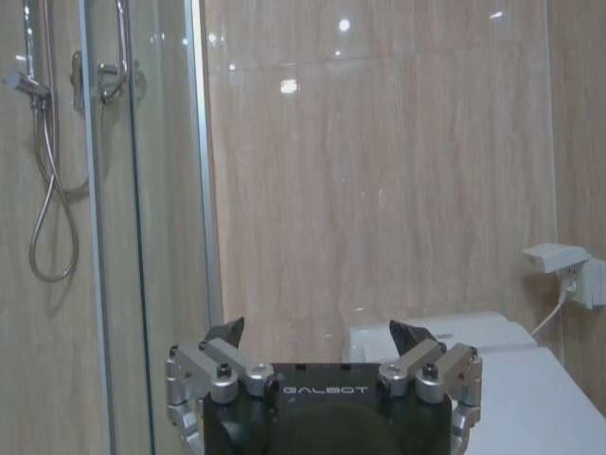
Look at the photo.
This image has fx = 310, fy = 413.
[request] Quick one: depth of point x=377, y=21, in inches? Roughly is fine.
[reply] 32 inches
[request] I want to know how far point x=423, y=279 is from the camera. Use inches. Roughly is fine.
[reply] 31 inches
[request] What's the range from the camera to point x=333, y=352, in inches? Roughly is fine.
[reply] 31 inches
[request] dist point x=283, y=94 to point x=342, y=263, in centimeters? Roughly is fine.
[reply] 37 centimeters
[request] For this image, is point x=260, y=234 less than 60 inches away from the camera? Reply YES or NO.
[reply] YES
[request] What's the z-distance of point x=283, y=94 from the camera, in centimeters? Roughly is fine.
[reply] 81 centimeters
